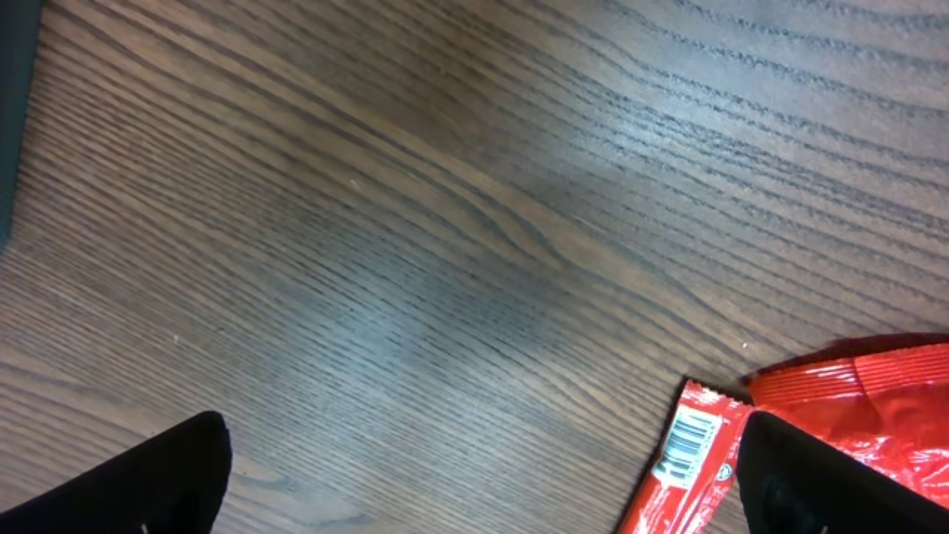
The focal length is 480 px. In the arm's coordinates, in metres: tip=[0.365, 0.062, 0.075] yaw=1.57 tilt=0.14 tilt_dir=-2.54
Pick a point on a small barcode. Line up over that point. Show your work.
Small barcode: at (693, 430)
Where the gripper would land: (492, 286)
Gap right in the picture ≈ 0.080 m
Gap up in the picture ≈ -0.056 m
Picture right, in the arm's axes = (cos(yaw), sin(yaw)) = (cos(1.57), sin(1.57)) = (0.001, 1.000)
Picture up, in the arm's axes = (-sin(yaw), cos(yaw)) = (-1.000, 0.001)
Move = gap right × picture right + gap up × picture up = 0.080 × (0.001, 1.000) + (-0.056) × (-1.000, 0.001) = (0.056, 0.080) m
Target = tip + move = (0.365, 0.062) + (0.056, 0.080) = (0.421, 0.142) m
Distance to move = √(0.056² + 0.080²) = 0.098 m
Lined up to begin with (within 0.02 m)? 0.098 ≥ 0.02, so no
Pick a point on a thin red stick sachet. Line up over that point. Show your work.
Thin red stick sachet: at (690, 476)
Where the gripper would land: (492, 286)
Gap right in the picture ≈ 0.081 m
Gap up in the picture ≈ -0.077 m
Picture right, in the arm's axes = (cos(yaw), sin(yaw)) = (cos(1.57), sin(1.57)) = (0.001, 1.000)
Picture up, in the arm's axes = (-sin(yaw), cos(yaw)) = (-1.000, 0.001)
Move = gap right × picture right + gap up × picture up = 0.081 × (0.001, 1.000) + (-0.077) × (-1.000, 0.001) = (0.077, 0.081) m
Target = tip + move = (0.365, 0.062) + (0.077, 0.081) = (0.442, 0.143) m
Distance to move = √(0.077² + 0.081²) = 0.112 m
Lined up to begin with (within 0.02 m)? 0.112 ≥ 0.02, so no
